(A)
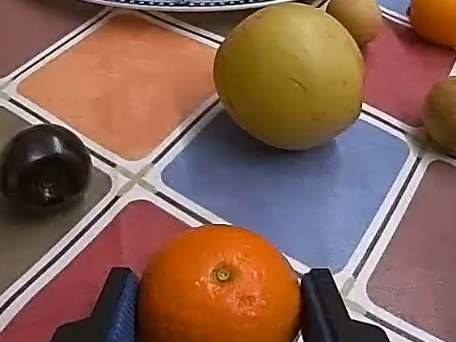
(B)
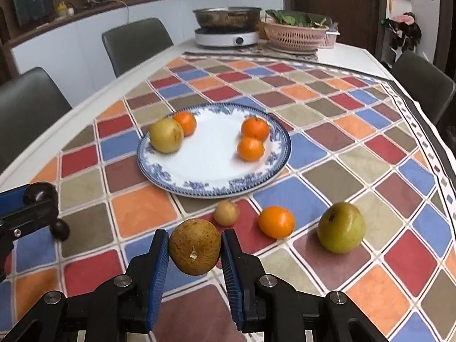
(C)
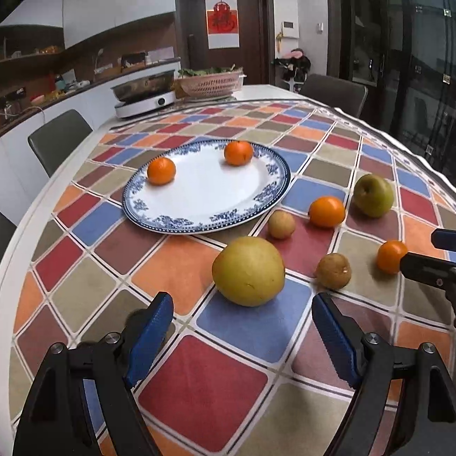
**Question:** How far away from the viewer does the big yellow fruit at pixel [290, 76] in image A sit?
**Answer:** ~145 millimeters

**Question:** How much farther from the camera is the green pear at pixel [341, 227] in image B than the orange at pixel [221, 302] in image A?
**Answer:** 78 millimeters

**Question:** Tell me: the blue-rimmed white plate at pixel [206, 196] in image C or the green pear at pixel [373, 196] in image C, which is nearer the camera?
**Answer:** the green pear

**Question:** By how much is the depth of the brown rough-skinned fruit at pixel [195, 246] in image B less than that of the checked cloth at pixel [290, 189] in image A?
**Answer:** 56 millimeters

